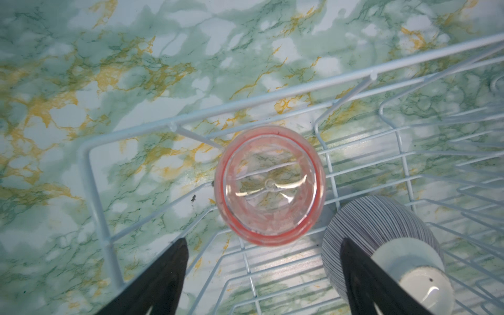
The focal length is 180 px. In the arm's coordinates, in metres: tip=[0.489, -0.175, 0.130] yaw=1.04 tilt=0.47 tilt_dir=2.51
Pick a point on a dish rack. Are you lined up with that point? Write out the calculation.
Dish rack: pixel (468, 229)
Where the gripper would land: (261, 245)
Gap right in the picture ≈ 0.269 m
Gap up in the picture ≈ -0.051 m (as if seen from straight overhead; perspective puts the point's pixel above the landing spot)
Picture right, in the arm's axes = (cos(yaw), sin(yaw)) = (cos(1.04), sin(1.04)) = (0.506, 0.862)
Picture up, in the arm's axes = (-sin(yaw), cos(yaw)) = (-0.862, 0.506)
Move = gap right * picture right + gap up * picture up = 0.269 * (0.506, 0.862) + (-0.051) * (-0.862, 0.506) = (0.180, 0.206) m
Target = tip + move = (0.489, -0.175) + (0.180, 0.206) = (0.669, 0.031) m
Distance to move = sqrt(0.180^2 + 0.206^2) = 0.274 m
Lined up (within 0.02 m)? 0.274 >= 0.02, so no
